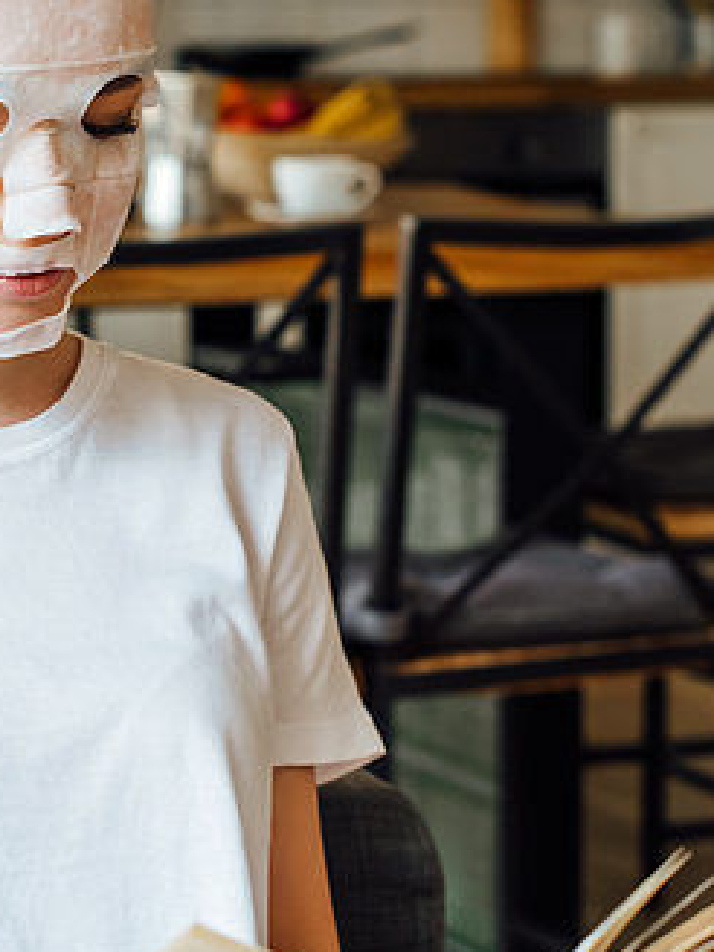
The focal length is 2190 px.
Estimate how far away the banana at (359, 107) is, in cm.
274.6
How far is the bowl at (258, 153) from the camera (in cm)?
267.6
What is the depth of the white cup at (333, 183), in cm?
254.1
